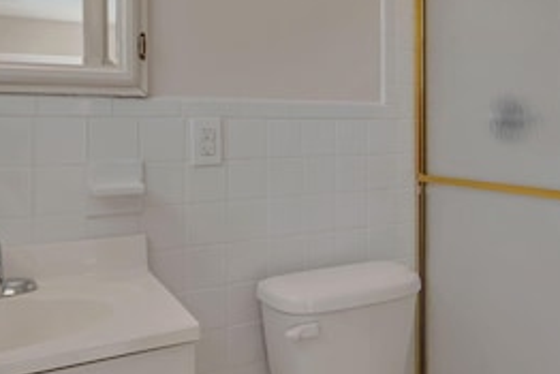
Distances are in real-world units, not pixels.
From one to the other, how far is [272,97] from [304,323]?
23.5 inches

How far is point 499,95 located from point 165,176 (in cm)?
90

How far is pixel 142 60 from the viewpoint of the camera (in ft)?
4.41

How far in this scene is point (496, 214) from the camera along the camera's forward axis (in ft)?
4.83

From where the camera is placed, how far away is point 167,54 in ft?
4.56

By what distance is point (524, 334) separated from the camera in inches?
55.5

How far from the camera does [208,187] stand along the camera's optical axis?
1445 mm

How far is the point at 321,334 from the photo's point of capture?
1349 millimetres

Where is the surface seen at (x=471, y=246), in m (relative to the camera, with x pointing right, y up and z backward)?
(0.56, -0.17, -1.56)

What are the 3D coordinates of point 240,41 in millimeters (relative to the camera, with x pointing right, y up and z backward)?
(-93, 383, -1465)

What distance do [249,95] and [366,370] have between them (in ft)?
2.53

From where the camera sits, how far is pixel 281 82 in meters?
1.52

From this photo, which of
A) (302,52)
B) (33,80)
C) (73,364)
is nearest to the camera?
(73,364)

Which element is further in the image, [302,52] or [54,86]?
[302,52]

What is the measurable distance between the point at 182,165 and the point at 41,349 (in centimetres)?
60

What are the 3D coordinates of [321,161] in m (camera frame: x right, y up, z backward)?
(0.13, 0.08, -1.58)

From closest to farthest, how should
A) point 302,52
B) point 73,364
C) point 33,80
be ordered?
point 73,364
point 33,80
point 302,52

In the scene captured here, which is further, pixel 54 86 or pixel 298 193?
pixel 298 193

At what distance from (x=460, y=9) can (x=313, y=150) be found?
60cm

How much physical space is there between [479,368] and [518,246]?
400mm

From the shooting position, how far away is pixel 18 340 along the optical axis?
3.94 ft

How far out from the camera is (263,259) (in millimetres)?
1511

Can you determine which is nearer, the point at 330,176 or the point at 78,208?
the point at 78,208
